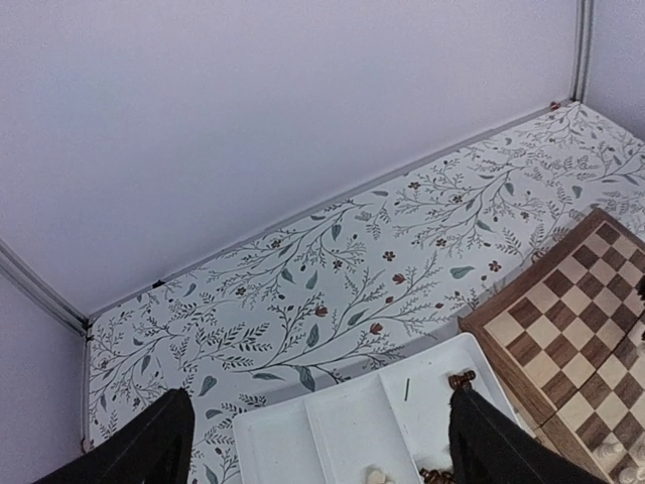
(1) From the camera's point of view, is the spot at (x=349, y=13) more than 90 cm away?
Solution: no
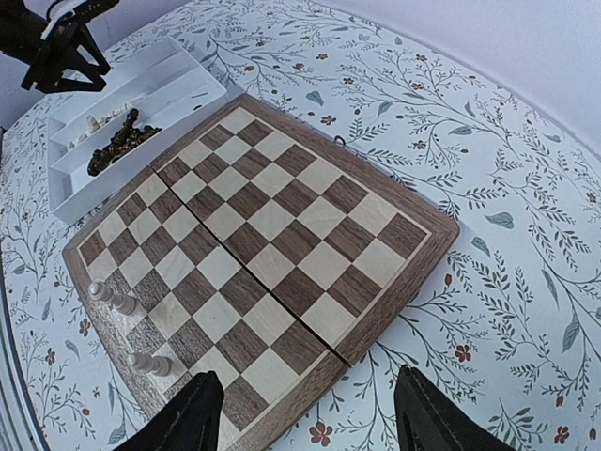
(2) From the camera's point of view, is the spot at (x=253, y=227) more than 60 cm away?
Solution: no
